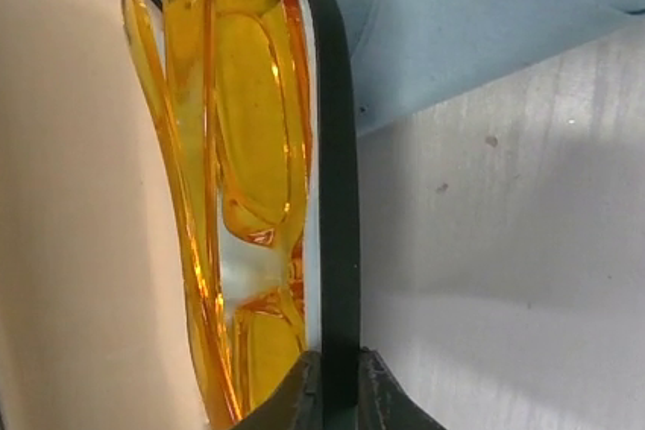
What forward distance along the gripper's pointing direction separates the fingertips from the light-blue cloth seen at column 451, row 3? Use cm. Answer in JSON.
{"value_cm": 5.3}
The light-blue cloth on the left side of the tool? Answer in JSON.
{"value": false}
